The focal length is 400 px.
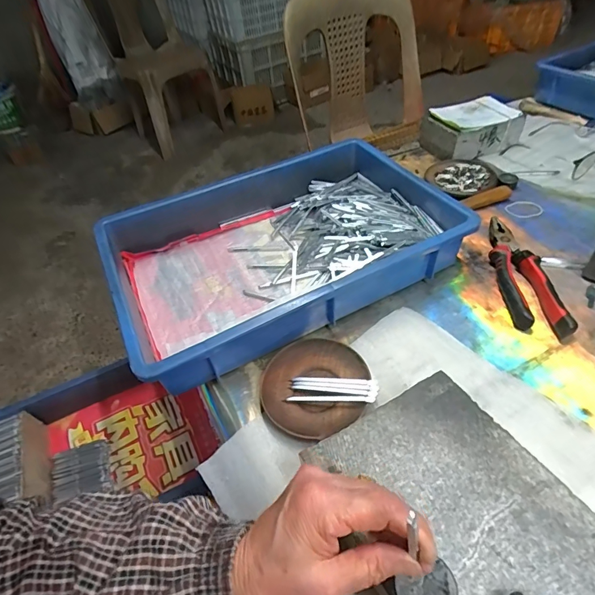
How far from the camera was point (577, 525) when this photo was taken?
0.279 meters

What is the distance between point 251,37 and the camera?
5.949 ft

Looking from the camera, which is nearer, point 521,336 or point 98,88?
point 521,336

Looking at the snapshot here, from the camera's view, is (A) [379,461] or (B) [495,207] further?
(B) [495,207]

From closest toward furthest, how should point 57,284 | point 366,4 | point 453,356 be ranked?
point 453,356, point 366,4, point 57,284

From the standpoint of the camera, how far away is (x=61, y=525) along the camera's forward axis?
0.266 m

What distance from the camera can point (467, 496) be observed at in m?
0.299

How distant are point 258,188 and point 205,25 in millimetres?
1611

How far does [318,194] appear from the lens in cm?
64.6

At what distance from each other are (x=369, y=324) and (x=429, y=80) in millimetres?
2175

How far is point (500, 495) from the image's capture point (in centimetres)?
29.7

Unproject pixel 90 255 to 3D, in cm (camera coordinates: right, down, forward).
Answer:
(-72.5, -14.6, 141.3)

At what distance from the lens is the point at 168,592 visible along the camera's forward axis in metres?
0.226

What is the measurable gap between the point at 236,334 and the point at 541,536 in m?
0.292

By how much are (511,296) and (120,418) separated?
683 millimetres

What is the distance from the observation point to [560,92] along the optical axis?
0.820 m

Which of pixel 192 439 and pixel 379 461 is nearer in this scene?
pixel 379 461

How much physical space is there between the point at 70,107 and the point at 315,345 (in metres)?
2.241

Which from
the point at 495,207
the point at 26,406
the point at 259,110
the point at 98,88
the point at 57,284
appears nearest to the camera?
the point at 495,207

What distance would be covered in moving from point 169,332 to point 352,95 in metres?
0.897

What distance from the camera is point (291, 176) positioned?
64.1cm

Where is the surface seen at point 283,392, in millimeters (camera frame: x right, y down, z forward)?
(-16, 103, 433)

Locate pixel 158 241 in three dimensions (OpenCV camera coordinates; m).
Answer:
(-0.206, -0.084, 0.599)
